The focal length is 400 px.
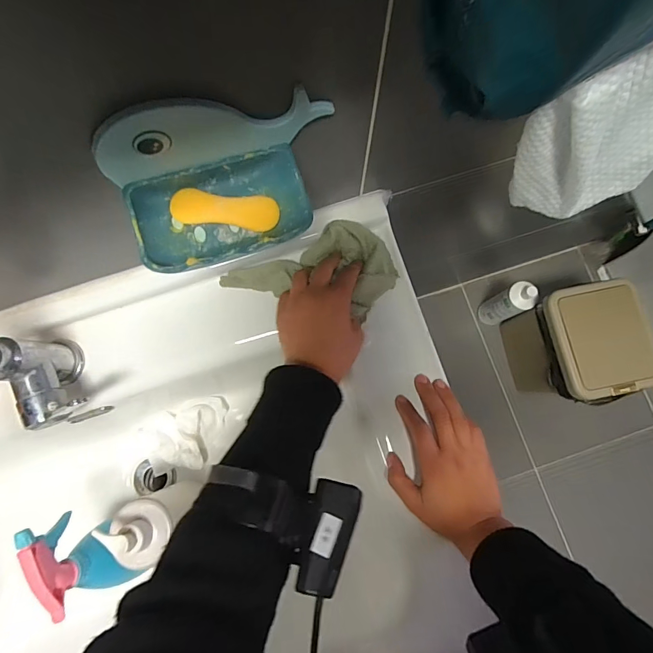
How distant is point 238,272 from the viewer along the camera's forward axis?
45.8 cm

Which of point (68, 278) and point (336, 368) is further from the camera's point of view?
point (68, 278)

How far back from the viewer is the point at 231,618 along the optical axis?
24.9cm

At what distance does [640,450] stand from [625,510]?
0.20 m

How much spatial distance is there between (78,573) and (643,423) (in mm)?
1496

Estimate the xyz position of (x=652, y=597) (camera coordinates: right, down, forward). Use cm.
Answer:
(98.4, 81.9, 120.6)

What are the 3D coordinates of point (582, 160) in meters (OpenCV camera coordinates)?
(0.134, -0.087, 0.209)

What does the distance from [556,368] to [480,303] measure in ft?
1.20

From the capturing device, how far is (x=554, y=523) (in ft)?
3.74

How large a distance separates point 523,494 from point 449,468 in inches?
39.96

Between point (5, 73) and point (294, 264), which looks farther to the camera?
point (5, 73)

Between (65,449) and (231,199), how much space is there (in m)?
0.48

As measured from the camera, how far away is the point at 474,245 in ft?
3.88

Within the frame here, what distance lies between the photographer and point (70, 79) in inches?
23.45

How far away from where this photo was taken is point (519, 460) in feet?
4.00

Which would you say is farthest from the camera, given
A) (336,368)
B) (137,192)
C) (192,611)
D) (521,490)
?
(521,490)

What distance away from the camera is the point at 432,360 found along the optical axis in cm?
44.3

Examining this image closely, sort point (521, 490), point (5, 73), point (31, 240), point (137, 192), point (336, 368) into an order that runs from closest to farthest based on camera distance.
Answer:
point (137, 192)
point (336, 368)
point (31, 240)
point (5, 73)
point (521, 490)

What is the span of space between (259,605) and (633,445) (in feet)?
4.75

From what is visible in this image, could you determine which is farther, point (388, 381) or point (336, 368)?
point (388, 381)

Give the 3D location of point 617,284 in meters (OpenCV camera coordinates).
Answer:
(0.664, -0.096, 0.912)

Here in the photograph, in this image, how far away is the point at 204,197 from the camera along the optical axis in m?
0.31

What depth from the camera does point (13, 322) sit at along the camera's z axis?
44.2 centimetres
